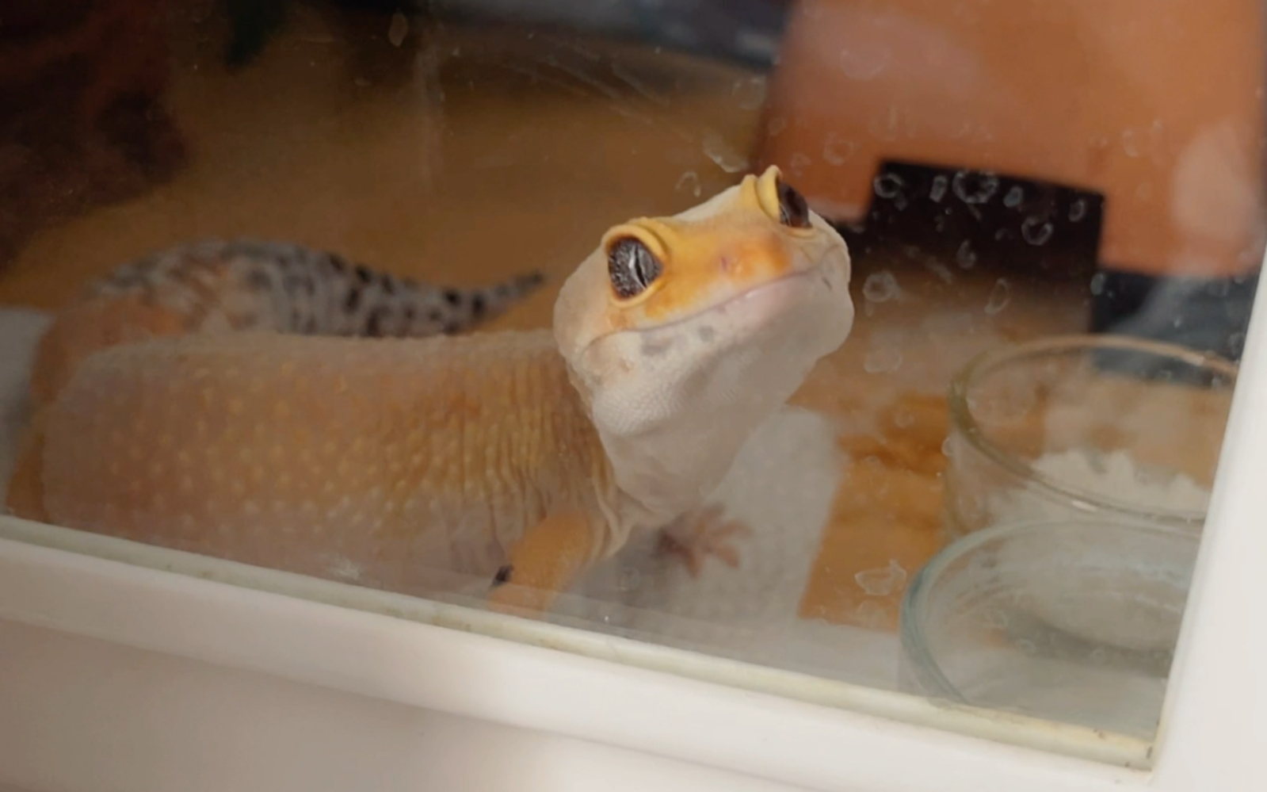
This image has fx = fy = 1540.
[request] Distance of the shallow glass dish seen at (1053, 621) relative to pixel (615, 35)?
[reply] 21.6 cm
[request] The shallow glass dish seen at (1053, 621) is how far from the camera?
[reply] 33.0 cm
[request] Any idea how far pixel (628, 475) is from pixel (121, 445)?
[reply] 11.8 cm
